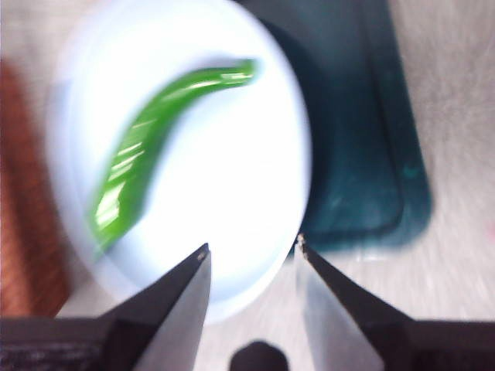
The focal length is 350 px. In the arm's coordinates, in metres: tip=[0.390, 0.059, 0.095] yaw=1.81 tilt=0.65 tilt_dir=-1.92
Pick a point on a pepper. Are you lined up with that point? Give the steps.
Pepper: pixel (117, 210)
Going straight down, the gripper lands at: (333, 235)
Gap right in the image: about -0.138 m
Gap up in the image: about 0.008 m
Image right, in the arm's axes = (cos(yaw), sin(yaw)) = (cos(1.81), sin(1.81)) = (-0.237, 0.972)
Image up, in the arm's axes = (-sin(yaw), cos(yaw)) = (-0.972, -0.237)
Move = gap right * image right + gap up * image up = -0.138 * (-0.237, 0.972) + 0.008 * (-0.972, -0.237) = (0.025, -0.136) m
Target = tip + move = (0.390, 0.059) + (0.025, -0.136) = (0.415, -0.077) m
Length of the move = sqrt(0.025^2 + (-0.136)^2) = 0.138 m
Lined up (within 0.02 m)? 0.138 >= 0.02, so no
